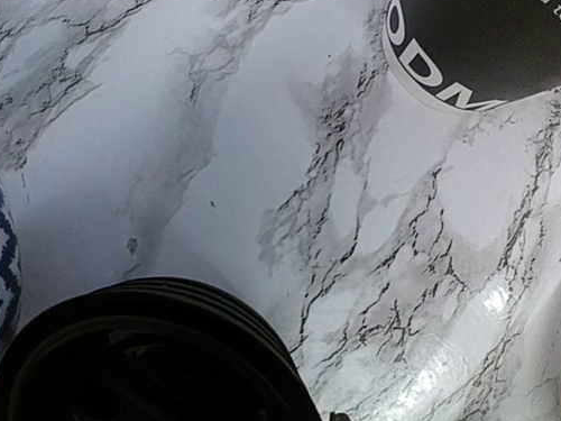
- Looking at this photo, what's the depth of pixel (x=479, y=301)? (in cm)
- 14.3 centimeters
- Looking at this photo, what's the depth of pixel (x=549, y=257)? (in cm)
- 14.9 centimeters
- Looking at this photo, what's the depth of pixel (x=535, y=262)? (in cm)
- 14.8 centimeters
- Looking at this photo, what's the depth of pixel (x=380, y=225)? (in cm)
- 14.2 centimeters
